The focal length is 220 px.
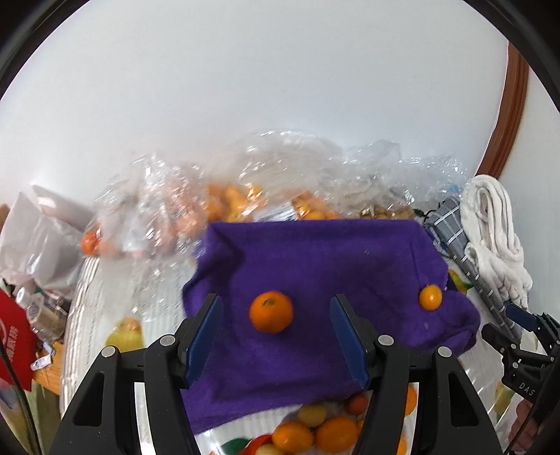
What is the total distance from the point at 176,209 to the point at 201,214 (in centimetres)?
3.3

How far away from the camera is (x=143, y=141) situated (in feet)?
0.881

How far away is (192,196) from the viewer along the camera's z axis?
26.0cm

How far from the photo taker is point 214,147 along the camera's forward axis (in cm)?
30.2

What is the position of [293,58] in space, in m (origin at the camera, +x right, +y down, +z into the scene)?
(0.024, -0.259, 0.220)

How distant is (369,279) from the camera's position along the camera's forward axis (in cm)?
26.3

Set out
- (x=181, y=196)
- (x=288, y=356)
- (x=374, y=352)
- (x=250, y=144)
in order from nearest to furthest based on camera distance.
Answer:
(x=374, y=352)
(x=288, y=356)
(x=181, y=196)
(x=250, y=144)

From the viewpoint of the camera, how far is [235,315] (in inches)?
8.54

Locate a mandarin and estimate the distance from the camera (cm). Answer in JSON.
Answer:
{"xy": [270, 312], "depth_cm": 19.2}

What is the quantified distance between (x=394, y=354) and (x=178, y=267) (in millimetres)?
258

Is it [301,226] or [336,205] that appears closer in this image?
[301,226]

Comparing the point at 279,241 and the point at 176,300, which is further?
the point at 279,241

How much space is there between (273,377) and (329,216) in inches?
8.83

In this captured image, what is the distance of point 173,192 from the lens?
0.248 metres

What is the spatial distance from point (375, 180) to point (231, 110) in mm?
244

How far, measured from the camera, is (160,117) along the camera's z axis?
24.9cm

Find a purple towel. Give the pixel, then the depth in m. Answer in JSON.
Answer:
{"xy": [315, 266], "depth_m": 0.272}

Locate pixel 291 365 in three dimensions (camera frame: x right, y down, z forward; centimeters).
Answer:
(1.5, 12.0, 18.6)

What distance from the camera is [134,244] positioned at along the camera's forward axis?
0.234m
